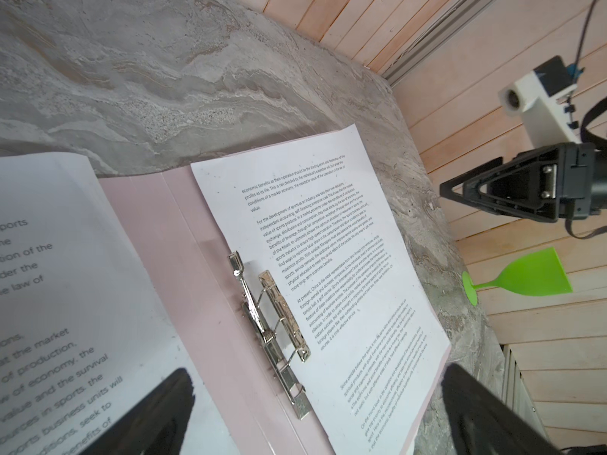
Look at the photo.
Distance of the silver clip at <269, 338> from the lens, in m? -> 0.188
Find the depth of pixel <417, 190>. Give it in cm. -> 53.9
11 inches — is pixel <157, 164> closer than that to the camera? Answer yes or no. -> Yes.
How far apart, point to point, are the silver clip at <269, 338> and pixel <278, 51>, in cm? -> 33.8
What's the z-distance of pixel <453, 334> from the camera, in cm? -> 42.8
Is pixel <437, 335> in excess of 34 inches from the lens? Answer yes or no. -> No.
